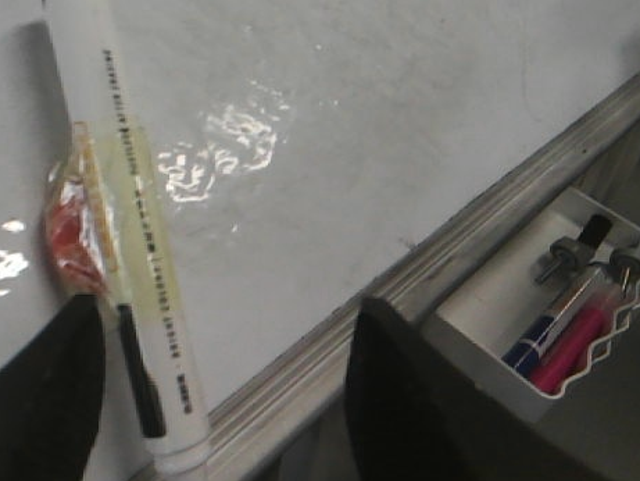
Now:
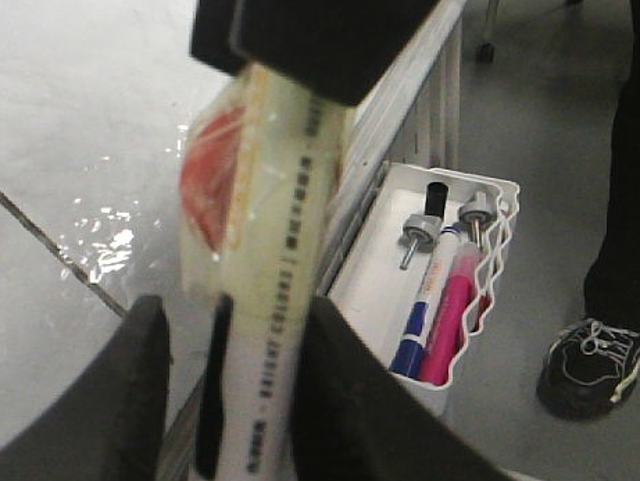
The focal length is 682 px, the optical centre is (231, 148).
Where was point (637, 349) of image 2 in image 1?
out of view
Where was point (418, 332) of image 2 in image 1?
[538, 341]
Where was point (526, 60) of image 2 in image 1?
out of view
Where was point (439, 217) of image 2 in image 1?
[592, 250]
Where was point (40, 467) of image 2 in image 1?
on the gripper
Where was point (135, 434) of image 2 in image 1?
on the gripper
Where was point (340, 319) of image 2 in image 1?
on the gripper
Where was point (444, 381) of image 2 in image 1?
[553, 393]
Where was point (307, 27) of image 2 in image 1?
moved
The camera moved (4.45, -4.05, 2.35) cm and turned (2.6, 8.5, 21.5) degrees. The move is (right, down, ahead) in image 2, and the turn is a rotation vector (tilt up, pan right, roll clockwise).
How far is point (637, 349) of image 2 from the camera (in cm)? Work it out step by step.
Same point in image 1: out of view, so can't triangulate
Estimated depth: about 114.4 cm
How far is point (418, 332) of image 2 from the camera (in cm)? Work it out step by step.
Same point in image 1: (538, 341)
Lens distortion: small
Corrected for the turn = (538, 341) rotated by (-2.6, -8.5, -21.5) degrees = (479, 259)
Parallax in y = 259 - 332 = -73 px
Pixels from centre = 259 - 148 = 111 px
Depth = (focal length * move down - pixels from centre * move ahead) / parallax = (682 * (-4.05) - 111 * 2.35) / (-73) = (-2762.1 - 260.85) / (-73) = -3022.95 / (-73) = 41.4 cm
